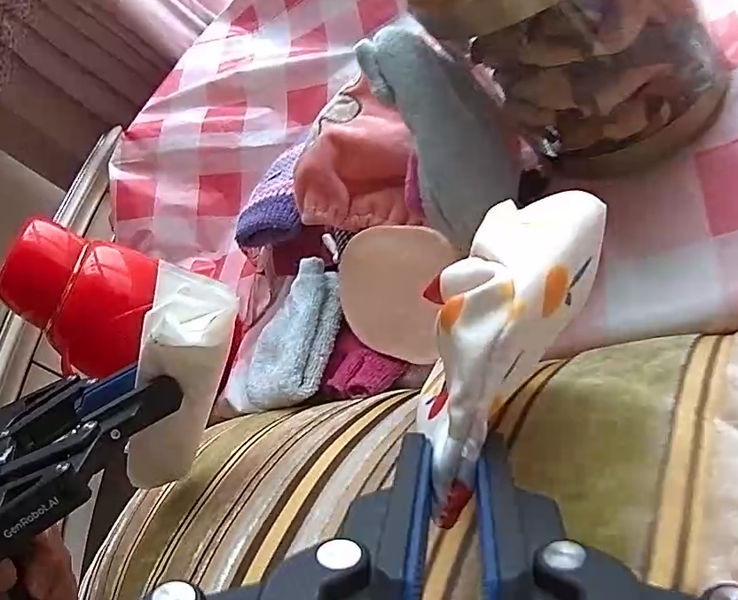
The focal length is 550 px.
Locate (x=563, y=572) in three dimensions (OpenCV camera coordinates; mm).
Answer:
(28, 42, 72)

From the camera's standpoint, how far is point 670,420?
0.153 m

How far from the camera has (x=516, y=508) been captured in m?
0.092

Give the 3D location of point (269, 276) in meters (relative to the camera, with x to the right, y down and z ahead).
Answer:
(-0.088, -0.021, 0.477)

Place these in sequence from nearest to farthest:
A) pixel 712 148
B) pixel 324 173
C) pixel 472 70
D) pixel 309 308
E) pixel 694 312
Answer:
pixel 694 312 → pixel 712 148 → pixel 472 70 → pixel 324 173 → pixel 309 308

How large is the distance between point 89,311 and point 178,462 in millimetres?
205

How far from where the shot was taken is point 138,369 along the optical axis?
0.793ft

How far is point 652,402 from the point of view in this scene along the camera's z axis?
0.534 feet

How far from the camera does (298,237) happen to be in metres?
0.420

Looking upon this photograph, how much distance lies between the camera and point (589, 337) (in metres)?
0.240

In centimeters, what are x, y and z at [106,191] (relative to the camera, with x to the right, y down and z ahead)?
(-39.6, -15.9, 73.8)

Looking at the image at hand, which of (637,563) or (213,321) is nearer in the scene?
(637,563)

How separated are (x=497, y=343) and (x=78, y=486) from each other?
190mm

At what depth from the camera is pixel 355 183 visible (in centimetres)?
32.2

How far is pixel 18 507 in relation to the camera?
18.2 centimetres

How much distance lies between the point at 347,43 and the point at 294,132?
0.138 meters

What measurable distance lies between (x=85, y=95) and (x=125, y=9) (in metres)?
0.174

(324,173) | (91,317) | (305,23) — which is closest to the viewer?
(324,173)

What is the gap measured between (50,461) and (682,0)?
37.2 centimetres

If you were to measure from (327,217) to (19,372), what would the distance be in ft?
1.672

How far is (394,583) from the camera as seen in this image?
7.7 cm

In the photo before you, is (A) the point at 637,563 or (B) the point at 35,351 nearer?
(A) the point at 637,563
